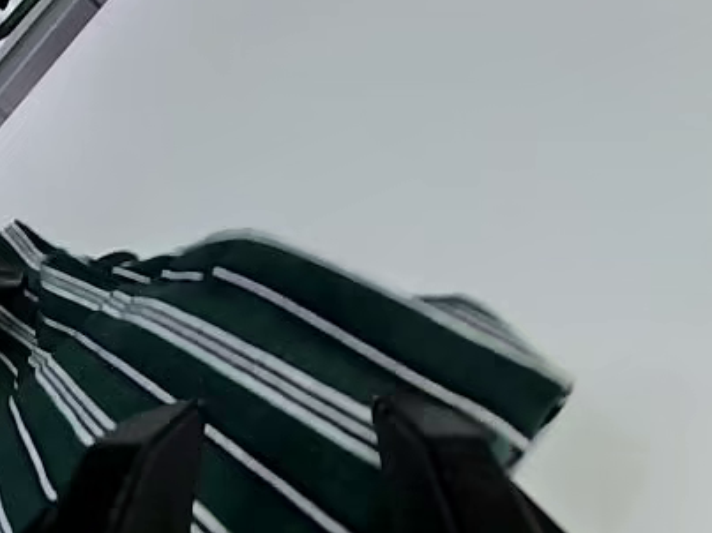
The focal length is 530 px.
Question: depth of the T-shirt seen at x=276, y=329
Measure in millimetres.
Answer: Depth: 167 millimetres.

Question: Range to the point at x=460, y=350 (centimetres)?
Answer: About 13.6 centimetres.

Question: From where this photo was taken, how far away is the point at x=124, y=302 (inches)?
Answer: Approximately 8.9 inches.

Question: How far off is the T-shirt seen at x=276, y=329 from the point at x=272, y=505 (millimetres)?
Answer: 58 millimetres or so.

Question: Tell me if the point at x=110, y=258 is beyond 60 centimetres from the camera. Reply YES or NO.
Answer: NO

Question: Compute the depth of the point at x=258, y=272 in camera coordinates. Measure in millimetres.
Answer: It's roughly 189 millimetres from the lens.

